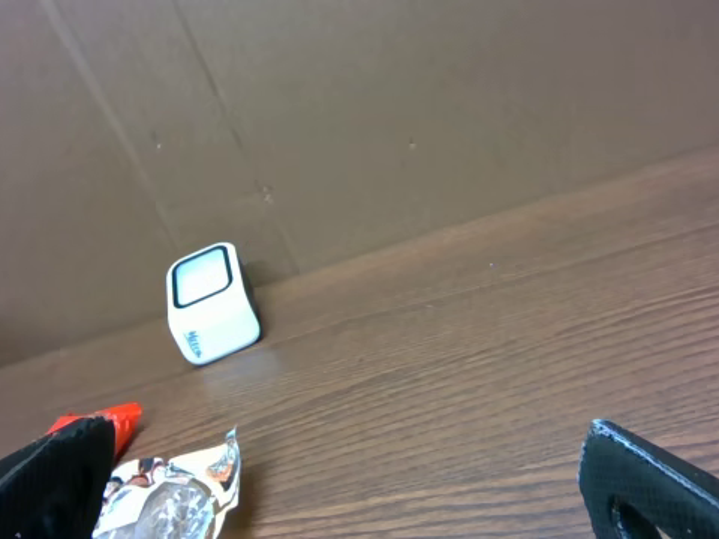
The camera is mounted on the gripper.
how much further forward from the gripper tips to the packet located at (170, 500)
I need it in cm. 15.5cm
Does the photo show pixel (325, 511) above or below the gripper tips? Below
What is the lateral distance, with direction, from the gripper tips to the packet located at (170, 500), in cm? 11.6cm left
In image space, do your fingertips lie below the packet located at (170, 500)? No
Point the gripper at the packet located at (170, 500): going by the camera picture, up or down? Down
